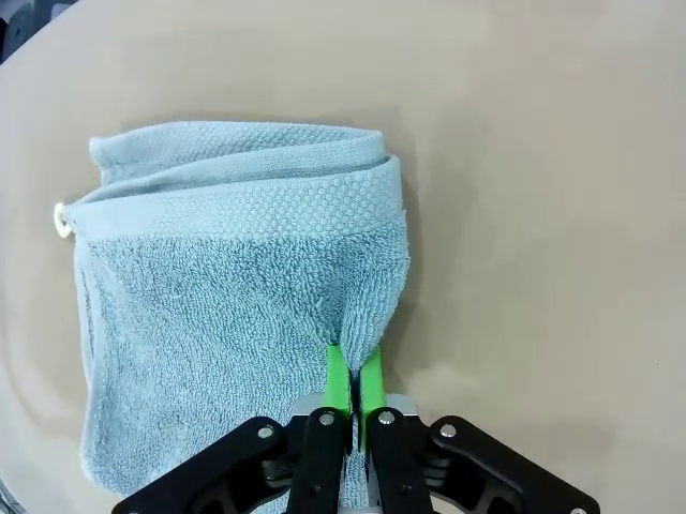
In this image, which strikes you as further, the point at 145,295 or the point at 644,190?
the point at 145,295

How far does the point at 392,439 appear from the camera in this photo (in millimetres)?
91

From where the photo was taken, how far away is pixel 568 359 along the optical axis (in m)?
0.136

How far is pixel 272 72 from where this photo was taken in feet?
0.481

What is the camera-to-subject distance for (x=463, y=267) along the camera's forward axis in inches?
5.57

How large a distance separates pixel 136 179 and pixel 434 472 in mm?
161

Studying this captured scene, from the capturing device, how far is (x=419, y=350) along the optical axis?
15.3 centimetres

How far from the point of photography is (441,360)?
15.1cm

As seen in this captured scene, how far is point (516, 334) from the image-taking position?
0.140 metres

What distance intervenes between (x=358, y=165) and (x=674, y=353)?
0.510 ft

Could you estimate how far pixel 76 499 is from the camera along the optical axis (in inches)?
11.74

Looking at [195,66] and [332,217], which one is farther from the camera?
[195,66]

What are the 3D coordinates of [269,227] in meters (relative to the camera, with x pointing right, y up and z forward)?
(-0.026, 0.013, 0.130)

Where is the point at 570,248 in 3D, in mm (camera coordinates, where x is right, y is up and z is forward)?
(84, 6, 128)

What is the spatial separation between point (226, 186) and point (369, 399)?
8.7 centimetres

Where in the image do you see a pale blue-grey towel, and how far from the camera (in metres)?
(226, 290), 0.146 metres

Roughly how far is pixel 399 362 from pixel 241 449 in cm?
8.3

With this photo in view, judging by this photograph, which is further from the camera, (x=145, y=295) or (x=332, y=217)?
(x=145, y=295)
